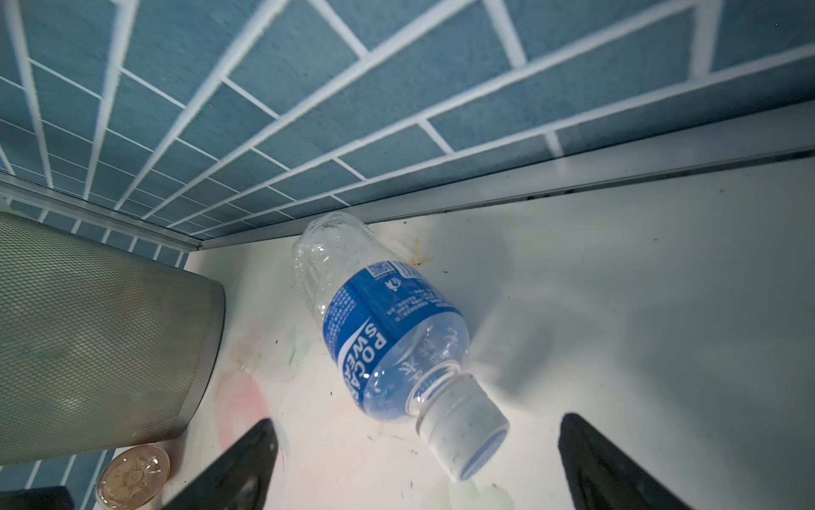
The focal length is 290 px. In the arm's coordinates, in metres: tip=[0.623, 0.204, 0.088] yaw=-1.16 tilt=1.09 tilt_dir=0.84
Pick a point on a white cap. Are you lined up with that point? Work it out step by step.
White cap: at (462, 426)
Where the gripper would land if lowered straight down: (439, 430)
Gap right in the picture ≈ 0.008 m
Gap up in the picture ≈ 0.002 m
Picture right, in the arm's axes = (cos(yaw), sin(yaw)) = (cos(-1.16), sin(-1.16)) = (0.399, -0.917)
Picture up, in the arm's axes = (-sin(yaw), cos(yaw)) = (0.917, 0.399)
Move = gap right × picture right + gap up × picture up = 0.008 × (0.399, -0.917) + 0.002 × (0.917, 0.399) = (0.005, -0.007) m
New position = tip + move = (0.623, 0.204) + (0.005, -0.007) = (0.628, 0.197) m
Length of the move = √(0.005² + (-0.007)²) = 0.009 m
Lined up (within 0.02 m)? 0.009 < 0.02, so yes
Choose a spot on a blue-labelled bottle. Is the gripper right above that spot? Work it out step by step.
Blue-labelled bottle: at (394, 330)
Where the gripper would land if lowered straight down: (439, 430)
Gap right in the picture ≈ -0.009 m
Gap up in the picture ≈ 0.034 m
Picture right, in the arm's axes = (cos(yaw), sin(yaw)) = (cos(-1.16), sin(-1.16)) = (0.399, -0.917)
Picture up, in the arm's axes = (-sin(yaw), cos(yaw)) = (0.917, 0.399)
Move = gap right × picture right + gap up × picture up = -0.009 × (0.399, -0.917) + 0.034 × (0.917, 0.399) = (0.028, 0.022) m
New position = tip + move = (0.623, 0.204) + (0.028, 0.022) = (0.651, 0.226) m
Length of the move = √(0.028² + 0.022²) = 0.036 m
Lined up (within 0.02 m)? 0.036 ≥ 0.02, so no
